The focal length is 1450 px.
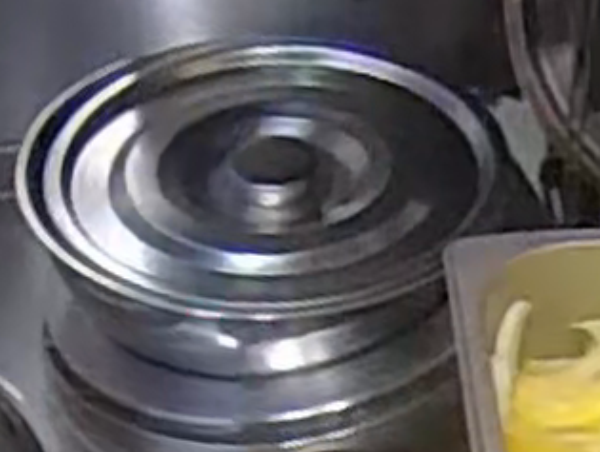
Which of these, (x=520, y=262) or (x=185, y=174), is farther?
(x=185, y=174)

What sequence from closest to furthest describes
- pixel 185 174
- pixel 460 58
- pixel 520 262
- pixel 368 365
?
pixel 520 262 → pixel 368 365 → pixel 185 174 → pixel 460 58

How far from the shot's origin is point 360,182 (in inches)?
35.01

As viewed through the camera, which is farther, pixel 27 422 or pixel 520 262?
pixel 27 422

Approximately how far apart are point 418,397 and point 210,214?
0.178 m

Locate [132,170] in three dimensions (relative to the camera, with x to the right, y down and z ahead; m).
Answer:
(-0.106, -0.035, 0.916)

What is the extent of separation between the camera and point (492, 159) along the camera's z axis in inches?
36.00

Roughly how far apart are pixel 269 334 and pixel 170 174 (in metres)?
0.164

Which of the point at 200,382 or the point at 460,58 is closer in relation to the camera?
the point at 200,382

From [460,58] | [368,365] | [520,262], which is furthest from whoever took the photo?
[460,58]

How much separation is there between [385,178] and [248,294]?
132 mm

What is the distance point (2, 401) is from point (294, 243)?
0.703 ft

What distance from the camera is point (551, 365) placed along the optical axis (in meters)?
0.735

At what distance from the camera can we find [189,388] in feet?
2.786

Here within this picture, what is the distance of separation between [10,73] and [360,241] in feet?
2.051

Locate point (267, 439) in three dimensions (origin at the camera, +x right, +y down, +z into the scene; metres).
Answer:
(-0.018, 0.119, 0.806)

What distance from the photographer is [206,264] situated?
832 mm

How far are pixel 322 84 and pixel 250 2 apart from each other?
9.93 inches

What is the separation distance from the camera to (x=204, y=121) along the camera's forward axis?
973 mm

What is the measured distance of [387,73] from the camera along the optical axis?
995mm

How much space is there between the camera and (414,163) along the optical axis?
90.2 cm

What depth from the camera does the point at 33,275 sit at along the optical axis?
110.3 cm

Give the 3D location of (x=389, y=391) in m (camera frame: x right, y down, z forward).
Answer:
(0.048, 0.090, 0.798)
